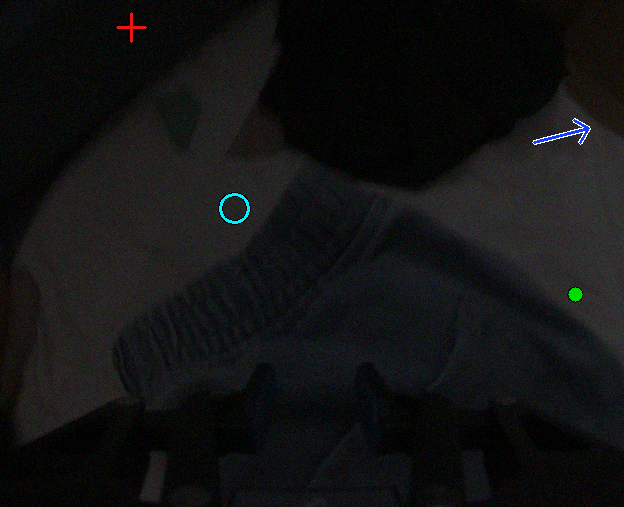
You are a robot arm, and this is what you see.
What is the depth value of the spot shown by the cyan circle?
Somewhere near 300 millimeters.
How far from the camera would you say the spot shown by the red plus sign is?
Somewhere near 245 millimeters.
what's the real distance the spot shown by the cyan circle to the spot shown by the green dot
I get 274 millimeters.
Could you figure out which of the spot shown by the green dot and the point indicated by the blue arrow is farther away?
The point indicated by the blue arrow is farther.
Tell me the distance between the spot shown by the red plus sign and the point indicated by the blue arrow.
Roughly 448 millimeters.
